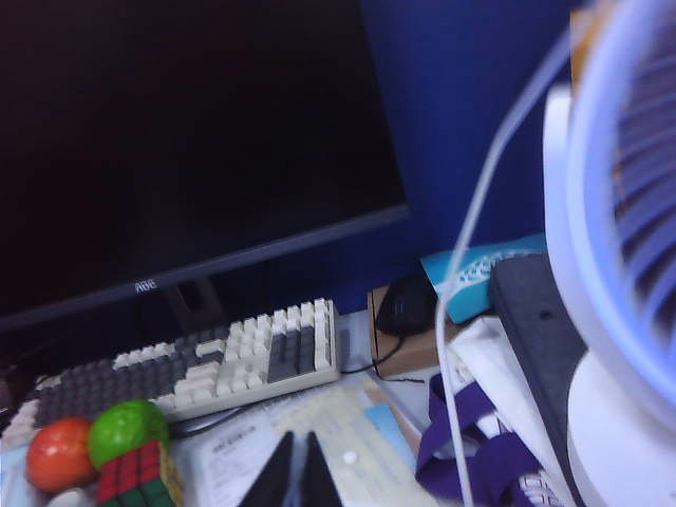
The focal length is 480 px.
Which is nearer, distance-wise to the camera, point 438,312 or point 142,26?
point 142,26

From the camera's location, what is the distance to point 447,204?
2.076 ft

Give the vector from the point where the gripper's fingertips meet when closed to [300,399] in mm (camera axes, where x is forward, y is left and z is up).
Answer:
(441, 40, -128)

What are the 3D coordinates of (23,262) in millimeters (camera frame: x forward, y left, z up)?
(529, 352, -12)

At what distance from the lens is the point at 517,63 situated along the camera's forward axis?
1.838 ft

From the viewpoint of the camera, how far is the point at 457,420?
1.262ft

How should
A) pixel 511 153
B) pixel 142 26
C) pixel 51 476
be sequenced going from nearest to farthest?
pixel 142 26 → pixel 51 476 → pixel 511 153

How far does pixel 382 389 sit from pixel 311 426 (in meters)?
0.09

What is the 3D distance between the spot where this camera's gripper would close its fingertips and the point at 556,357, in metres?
0.34

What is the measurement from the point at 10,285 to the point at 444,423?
490 mm

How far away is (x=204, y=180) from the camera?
0.50m

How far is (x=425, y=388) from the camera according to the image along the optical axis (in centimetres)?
50.9

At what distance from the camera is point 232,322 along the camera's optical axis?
70.0cm

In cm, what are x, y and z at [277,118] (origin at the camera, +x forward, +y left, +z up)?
(47.8, 6.7, 13.2)

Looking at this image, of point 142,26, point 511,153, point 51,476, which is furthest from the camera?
point 511,153

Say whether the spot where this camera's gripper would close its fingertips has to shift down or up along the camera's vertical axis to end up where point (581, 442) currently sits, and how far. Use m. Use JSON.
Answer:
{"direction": "down", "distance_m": 0.073}

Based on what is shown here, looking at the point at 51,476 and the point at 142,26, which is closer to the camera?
the point at 142,26

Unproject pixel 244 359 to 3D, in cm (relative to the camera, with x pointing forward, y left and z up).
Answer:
(58.9, 12.2, -13.2)

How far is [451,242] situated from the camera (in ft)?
2.15

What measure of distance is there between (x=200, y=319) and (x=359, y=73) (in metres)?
0.40

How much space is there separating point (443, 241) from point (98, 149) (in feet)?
1.40

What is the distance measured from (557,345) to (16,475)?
54.8 centimetres

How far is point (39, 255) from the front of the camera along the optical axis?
527 mm

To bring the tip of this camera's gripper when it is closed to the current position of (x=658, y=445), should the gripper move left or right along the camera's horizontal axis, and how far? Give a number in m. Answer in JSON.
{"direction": "right", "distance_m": 0.181}

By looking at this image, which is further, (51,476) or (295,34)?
(51,476)

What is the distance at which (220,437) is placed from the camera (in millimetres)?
521

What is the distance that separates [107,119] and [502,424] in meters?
0.45
